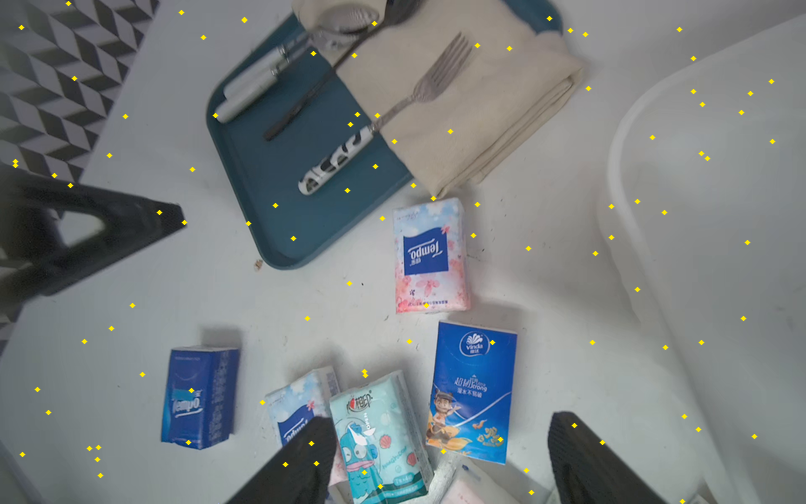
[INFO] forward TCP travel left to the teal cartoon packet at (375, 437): 5.8 centimeters
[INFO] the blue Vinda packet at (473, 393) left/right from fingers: 3.1 centimeters right
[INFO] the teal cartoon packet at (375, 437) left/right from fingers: 3.3 centimeters left
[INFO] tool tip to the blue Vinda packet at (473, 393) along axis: 6.5 centimeters
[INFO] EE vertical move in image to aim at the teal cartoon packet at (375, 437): down
